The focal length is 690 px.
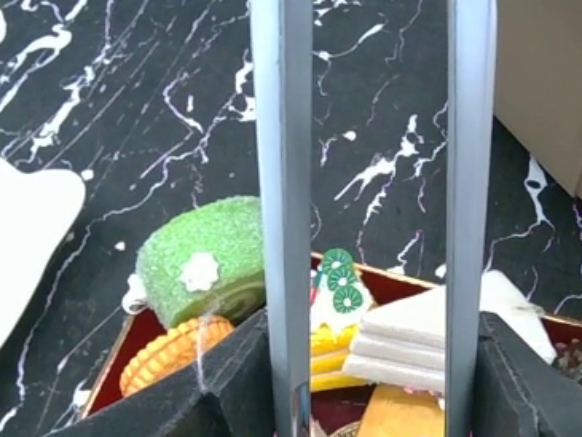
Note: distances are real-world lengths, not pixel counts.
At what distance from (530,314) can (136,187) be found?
0.691 feet

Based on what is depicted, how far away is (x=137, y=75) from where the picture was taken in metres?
0.407

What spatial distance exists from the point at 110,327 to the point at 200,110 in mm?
126

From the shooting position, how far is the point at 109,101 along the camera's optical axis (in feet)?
1.315

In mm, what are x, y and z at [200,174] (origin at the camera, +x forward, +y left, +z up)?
(366, 44, 22)

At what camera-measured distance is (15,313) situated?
1.050 feet

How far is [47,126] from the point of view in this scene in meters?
0.399

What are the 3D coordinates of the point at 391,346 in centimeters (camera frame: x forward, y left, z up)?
(24.1, -3.6, -4.5)

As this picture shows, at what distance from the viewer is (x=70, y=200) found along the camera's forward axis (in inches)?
13.39

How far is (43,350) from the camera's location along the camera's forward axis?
33.2 cm

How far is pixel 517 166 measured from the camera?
1.100ft

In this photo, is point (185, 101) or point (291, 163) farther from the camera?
point (185, 101)

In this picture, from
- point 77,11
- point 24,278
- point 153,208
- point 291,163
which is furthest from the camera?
point 77,11

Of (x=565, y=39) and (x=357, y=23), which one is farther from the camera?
(x=357, y=23)

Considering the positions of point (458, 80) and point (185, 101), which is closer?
point (458, 80)

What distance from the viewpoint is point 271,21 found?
0.347ft

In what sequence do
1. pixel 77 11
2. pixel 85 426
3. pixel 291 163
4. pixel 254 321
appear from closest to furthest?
pixel 85 426, pixel 291 163, pixel 254 321, pixel 77 11

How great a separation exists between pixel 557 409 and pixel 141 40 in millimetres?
379

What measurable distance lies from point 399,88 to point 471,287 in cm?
27.2

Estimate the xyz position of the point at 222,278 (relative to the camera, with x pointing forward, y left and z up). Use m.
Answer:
(0.267, 0.024, -0.022)

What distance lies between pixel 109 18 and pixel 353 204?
19.8cm

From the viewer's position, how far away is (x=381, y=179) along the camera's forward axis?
1.135 ft

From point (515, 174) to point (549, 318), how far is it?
9.3 centimetres
